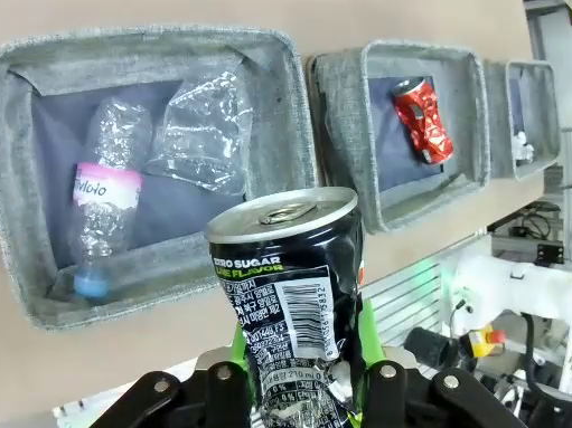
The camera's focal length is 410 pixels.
If you stretched a string from pixel column 167, row 416 straight to the dark drink can at column 296, row 320, how long would it be?
=> Approx. 4.6 cm.
Distance of the dark drink can at column 296, row 320 from the lens?
=> Approx. 11.6 cm.
Report the depth value at pixel column 547, row 220.
=> Approx. 196.3 cm.
How far apart, point to point, are pixel column 423, row 320 and pixel column 47, row 251?
=> Approx. 80.3 cm.
Now determine: pixel column 31, row 360 or pixel column 167, row 416, which is farther from the camera?
=> Pixel column 31, row 360.
Which one is closer to the lens, pixel column 181, row 27 or pixel column 423, row 320, in this image?
=> Pixel column 181, row 27.
